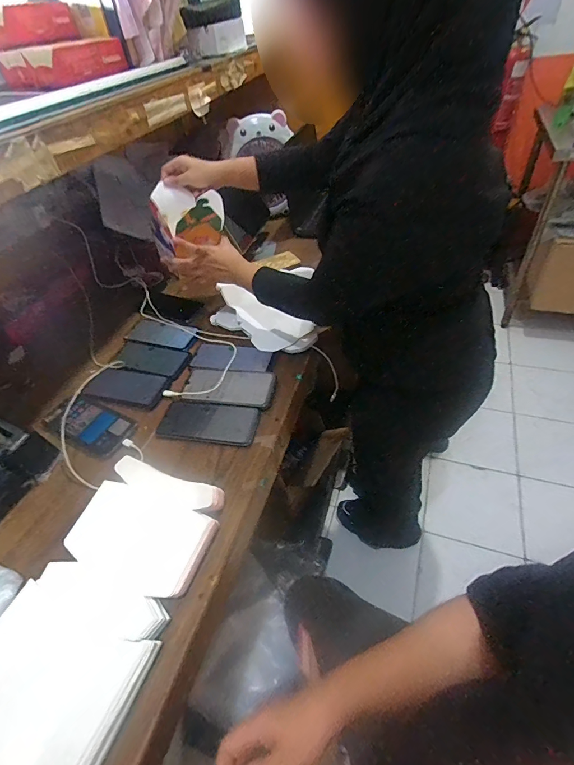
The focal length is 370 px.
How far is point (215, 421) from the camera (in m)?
0.623
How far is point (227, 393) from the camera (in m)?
0.671
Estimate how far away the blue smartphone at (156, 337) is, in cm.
80.2
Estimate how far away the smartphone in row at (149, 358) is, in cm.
75.6
